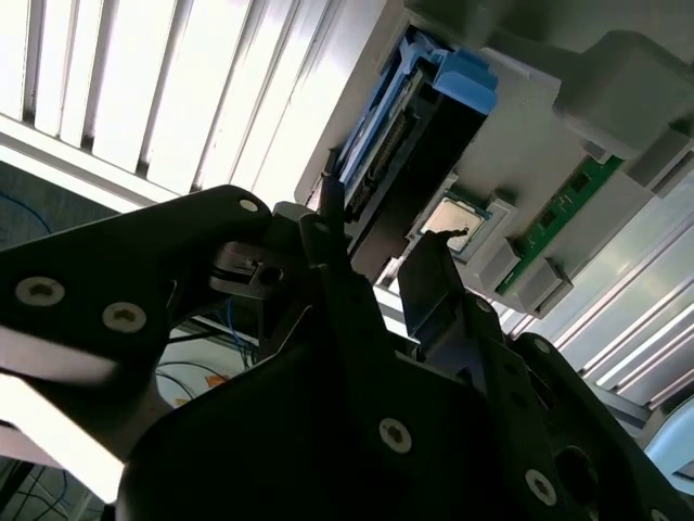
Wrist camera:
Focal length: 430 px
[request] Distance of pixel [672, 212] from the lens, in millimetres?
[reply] Around 289 millimetres.
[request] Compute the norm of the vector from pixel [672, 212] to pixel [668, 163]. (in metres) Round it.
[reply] Around 0.06 metres.
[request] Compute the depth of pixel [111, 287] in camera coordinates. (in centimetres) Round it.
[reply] Around 7 centimetres.
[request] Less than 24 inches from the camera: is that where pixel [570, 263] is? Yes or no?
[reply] Yes.
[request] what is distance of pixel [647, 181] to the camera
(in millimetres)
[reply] Around 253 millimetres.
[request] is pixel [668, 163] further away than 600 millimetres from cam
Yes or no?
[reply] No.
